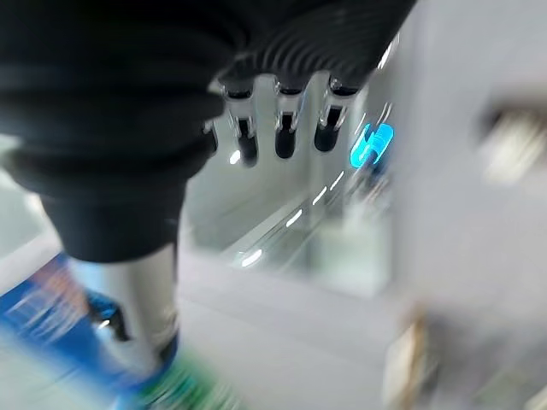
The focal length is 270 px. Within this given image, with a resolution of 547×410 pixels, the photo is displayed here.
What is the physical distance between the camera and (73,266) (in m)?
0.074

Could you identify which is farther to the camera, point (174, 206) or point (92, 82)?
point (174, 206)

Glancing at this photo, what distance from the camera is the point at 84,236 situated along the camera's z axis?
6.7 cm

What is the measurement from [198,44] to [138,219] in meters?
0.044

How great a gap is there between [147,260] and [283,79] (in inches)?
3.43

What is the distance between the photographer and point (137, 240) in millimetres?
70

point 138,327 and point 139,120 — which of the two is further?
point 138,327

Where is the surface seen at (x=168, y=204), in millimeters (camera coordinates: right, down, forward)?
(-26, -4, 75)

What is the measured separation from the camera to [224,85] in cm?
11.5

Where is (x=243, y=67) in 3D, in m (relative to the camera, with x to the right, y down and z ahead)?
(-0.006, -0.053, 0.095)

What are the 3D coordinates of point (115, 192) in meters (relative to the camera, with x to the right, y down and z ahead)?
(-0.033, -0.006, 0.062)

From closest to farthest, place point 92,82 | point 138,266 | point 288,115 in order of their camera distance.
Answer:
1. point 92,82
2. point 138,266
3. point 288,115

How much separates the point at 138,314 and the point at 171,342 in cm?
2.9

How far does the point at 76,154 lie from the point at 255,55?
0.207 ft

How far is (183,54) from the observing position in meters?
0.061

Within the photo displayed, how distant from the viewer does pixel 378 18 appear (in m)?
0.078

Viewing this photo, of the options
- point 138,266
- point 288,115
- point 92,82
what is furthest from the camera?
point 288,115

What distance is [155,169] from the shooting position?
0.064 meters

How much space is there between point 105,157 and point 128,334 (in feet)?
0.201

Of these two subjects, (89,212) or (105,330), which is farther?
(105,330)

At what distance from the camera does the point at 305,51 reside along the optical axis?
92 mm

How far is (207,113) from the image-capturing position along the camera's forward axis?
0.076 m
